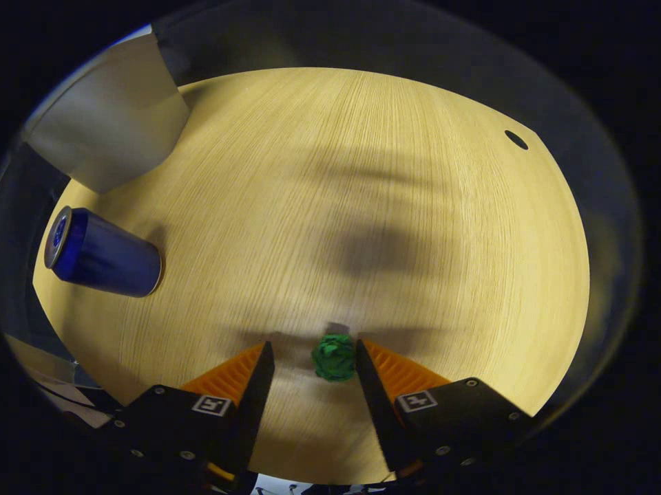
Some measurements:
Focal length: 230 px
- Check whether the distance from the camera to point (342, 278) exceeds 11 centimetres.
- yes
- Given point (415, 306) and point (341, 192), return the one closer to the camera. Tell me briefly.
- Point (415, 306) is closer to the camera.
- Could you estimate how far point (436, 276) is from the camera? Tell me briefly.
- 16.8 centimetres, roughly.
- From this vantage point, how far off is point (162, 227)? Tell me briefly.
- 17.6 centimetres from the camera.
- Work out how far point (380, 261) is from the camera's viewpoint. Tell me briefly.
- I'd estimate 17.0 centimetres.
